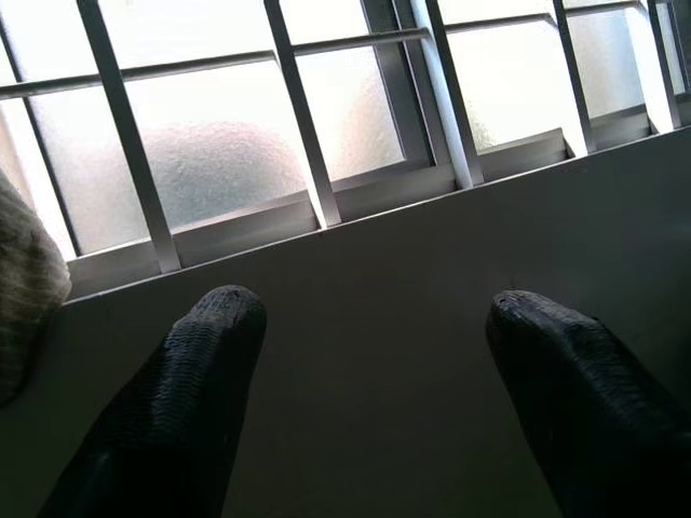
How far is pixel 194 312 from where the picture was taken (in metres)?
0.083

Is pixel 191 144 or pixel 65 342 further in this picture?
pixel 191 144

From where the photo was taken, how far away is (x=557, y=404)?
0.073 m

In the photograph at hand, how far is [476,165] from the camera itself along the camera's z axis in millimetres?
530

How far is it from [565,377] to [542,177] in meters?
0.466

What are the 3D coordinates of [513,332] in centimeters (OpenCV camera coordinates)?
(3.4, 1.5, 8.9)

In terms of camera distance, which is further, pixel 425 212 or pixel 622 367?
pixel 425 212

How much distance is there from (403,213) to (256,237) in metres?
0.155

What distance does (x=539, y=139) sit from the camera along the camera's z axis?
599 mm

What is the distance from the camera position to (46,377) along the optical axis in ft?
1.010

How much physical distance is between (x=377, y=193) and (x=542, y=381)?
0.448 meters

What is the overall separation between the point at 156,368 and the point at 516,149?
0.596 m

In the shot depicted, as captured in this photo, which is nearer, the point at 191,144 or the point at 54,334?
the point at 54,334

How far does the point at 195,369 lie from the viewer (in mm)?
66

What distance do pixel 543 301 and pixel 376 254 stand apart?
1.057 ft

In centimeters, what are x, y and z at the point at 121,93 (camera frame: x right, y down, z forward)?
(-19.5, -14.5, 37.8)

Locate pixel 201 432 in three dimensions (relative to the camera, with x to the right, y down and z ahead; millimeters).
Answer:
(-21, 25, 63)

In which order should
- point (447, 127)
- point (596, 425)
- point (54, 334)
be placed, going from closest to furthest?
point (596, 425) < point (54, 334) < point (447, 127)

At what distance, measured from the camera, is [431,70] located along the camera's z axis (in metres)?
0.543

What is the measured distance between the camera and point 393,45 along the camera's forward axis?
1.789 feet

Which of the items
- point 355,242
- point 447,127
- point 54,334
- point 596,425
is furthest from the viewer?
point 447,127

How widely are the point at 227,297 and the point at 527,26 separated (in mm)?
675

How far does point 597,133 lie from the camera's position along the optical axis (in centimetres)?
63.2
